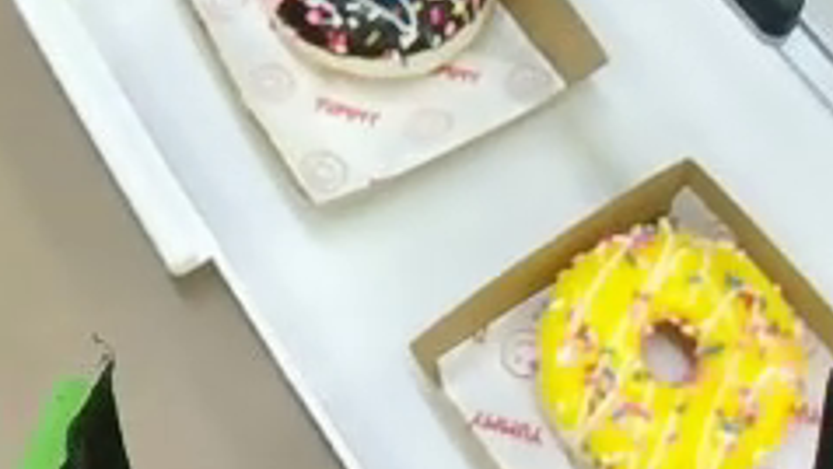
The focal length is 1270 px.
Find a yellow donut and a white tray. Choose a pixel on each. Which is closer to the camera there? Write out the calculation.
Yellow donut: pixel (642, 428), depth ≈ 40.2 cm
White tray: pixel (341, 285), depth ≈ 45.5 cm
Compare the depths: 40.2 < 45.5
Answer: yellow donut
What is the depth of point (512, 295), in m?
0.445
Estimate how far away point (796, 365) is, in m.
0.418
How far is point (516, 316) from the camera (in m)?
0.449
